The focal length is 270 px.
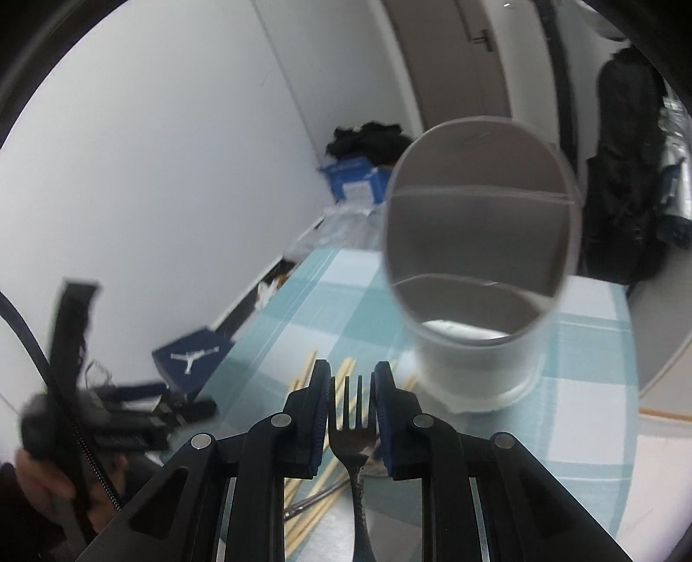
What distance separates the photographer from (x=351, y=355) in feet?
0.826

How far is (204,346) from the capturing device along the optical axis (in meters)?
0.744

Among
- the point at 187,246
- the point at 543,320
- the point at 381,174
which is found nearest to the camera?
the point at 543,320

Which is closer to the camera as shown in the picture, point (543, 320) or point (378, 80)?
point (543, 320)

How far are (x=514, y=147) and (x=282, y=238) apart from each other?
43.72 inches

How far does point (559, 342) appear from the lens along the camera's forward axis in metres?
0.185

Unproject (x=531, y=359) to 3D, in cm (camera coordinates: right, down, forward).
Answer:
(10.9, 3.6, 13.4)

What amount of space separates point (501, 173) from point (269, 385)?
0.879 ft

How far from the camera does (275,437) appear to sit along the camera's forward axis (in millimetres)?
70

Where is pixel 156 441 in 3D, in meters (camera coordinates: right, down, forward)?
(-0.116, 0.083, 0.108)

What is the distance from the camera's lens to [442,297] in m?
0.134

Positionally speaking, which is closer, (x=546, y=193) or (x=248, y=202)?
(x=546, y=193)

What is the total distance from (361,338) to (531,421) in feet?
0.578

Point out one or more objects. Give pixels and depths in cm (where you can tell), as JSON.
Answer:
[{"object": "metal utensil", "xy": [304, 504], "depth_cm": 15.9}, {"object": "white divided utensil holder", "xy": [476, 277]}, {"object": "dark metal fork", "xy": [349, 432]}, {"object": "black bag", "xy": [627, 173]}]

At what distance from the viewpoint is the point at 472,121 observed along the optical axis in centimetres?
12.4

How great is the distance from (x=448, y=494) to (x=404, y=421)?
3.4 centimetres

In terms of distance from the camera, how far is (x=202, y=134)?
2.312 feet

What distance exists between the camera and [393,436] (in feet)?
0.251
